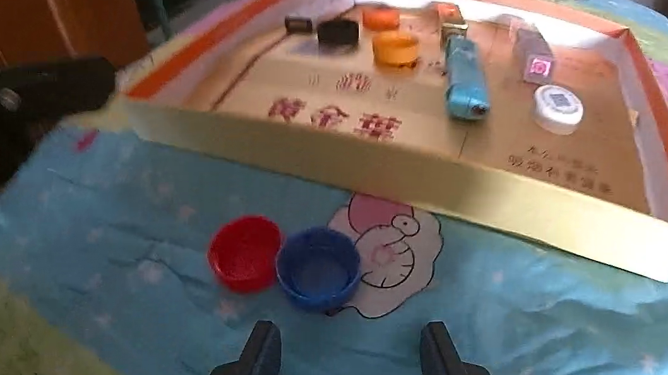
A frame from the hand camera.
The location of the red cap at (244,251): how do I move the shallow cardboard box lid at (298,149) there, using the camera's left/right, up/down and forward/back? Use cm. Positive means left and up and forward. Format: JSON
Answer:
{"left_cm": 1.9, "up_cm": -4.3, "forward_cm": -1.6}
To land on the teal tube at (465,81), should the blue cap at (318,267) move up or down on screen? Format: JSON
Answer:
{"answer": "up"}
is the blue cap at (318,267) down or up from the white round cap at (557,108) in the frame
Format: JSON
Answer:
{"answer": "down"}
Relative to the blue cap at (318,267), is the white round cap at (557,108) on the left or the right in the image? Format: JSON
Answer:
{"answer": "right"}
Seen from the wrist camera, is moving the blue cap at (318,267) toward the teal tube at (465,81) a move to the right or to the left? Format: JSON
Answer:
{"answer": "right"}
Would the blue cap at (318,267) turn out too wide for fingers spreading to 1 centimetre? Format: JSON
Answer:
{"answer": true}
